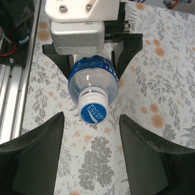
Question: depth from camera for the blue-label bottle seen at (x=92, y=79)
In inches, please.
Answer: It's roughly 7.0 inches from the lens.

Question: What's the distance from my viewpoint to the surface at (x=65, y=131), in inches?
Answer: It's roughly 16.1 inches from the lens.

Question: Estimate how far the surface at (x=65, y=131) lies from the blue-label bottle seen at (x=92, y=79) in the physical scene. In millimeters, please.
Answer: Approximately 268 millimeters.

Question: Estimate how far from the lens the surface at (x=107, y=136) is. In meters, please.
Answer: Close to 0.431 meters.

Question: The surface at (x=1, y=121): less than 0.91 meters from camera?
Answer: Yes

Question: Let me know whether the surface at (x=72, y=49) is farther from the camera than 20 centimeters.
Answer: No

